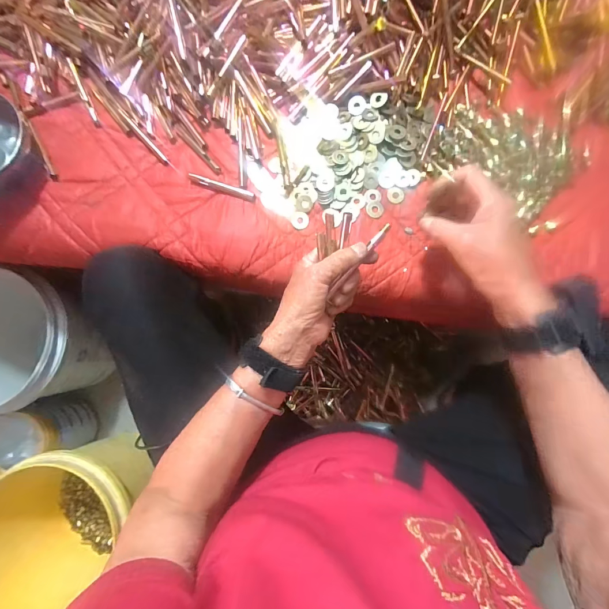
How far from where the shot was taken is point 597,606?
23.0cm

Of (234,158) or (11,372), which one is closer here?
(234,158)

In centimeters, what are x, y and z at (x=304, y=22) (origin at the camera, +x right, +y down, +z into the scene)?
(0.0, -37.0, 42.6)

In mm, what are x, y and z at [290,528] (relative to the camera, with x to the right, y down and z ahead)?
(-11, 171, 248)

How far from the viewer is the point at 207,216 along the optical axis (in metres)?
0.422

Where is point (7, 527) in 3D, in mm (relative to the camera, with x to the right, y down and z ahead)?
(-590, 444, 645)

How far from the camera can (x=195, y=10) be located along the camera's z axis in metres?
0.430

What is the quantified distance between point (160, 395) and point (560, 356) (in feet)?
1.366

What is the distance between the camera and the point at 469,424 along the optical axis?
2.307 feet

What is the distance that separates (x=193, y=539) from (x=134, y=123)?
49.1 cm

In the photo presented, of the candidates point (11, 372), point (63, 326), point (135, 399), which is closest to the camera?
point (135, 399)

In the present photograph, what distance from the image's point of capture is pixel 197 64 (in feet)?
1.425

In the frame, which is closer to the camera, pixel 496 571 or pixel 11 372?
pixel 496 571

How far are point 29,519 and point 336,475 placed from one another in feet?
2.529

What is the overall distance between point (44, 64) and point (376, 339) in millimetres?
698

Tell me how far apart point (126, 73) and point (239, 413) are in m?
0.468

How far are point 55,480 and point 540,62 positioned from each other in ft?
3.897

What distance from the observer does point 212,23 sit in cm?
43.1

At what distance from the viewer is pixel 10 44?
0.447 m

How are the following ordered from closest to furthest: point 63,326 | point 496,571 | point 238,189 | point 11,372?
point 496,571
point 238,189
point 63,326
point 11,372

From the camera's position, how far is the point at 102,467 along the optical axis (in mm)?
599

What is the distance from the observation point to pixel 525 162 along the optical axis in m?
0.413

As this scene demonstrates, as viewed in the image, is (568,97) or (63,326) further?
(63,326)
